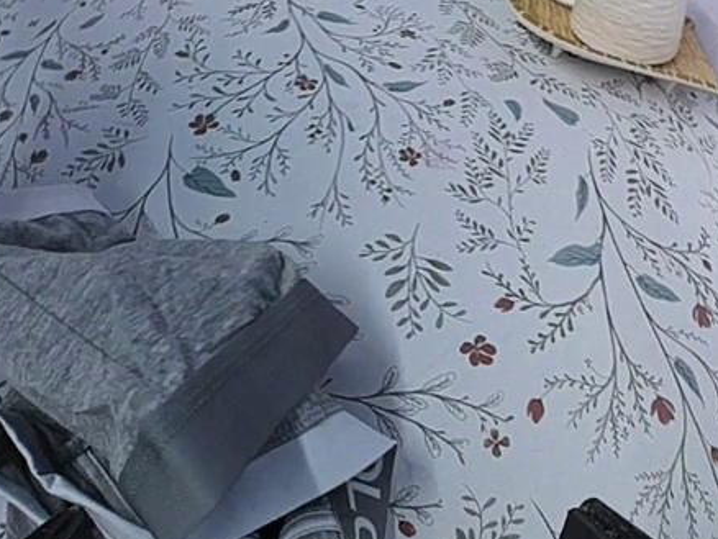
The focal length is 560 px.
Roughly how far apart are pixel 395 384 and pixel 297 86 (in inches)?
8.25

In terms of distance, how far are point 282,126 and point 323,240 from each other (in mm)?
88

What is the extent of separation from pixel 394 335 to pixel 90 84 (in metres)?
0.263

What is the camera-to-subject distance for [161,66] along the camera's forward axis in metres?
0.351

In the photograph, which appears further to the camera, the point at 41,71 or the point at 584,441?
the point at 41,71

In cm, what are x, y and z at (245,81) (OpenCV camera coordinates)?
(-7.4, -12.5, 34.9)

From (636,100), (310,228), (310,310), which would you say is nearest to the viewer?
(310,310)

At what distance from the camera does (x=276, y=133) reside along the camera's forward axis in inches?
12.78

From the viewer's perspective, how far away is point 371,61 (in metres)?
0.377

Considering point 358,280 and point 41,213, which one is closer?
point 41,213

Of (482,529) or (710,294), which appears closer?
(482,529)

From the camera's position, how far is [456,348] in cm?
26.0

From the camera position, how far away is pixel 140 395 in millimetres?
158

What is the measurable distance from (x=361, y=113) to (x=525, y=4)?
0.696 ft

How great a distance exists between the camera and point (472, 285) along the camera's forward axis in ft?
0.921

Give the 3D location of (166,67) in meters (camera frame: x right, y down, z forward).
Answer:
(-0.131, -0.139, 0.350)

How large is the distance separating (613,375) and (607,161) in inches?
6.35

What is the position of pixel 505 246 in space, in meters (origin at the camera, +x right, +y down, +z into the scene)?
(0.080, -0.012, 0.298)

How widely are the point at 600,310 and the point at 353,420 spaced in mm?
158

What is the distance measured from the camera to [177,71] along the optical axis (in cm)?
34.9

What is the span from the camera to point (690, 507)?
0.734ft

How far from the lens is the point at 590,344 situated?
0.884ft

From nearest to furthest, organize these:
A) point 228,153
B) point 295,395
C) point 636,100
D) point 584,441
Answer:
1. point 295,395
2. point 584,441
3. point 228,153
4. point 636,100
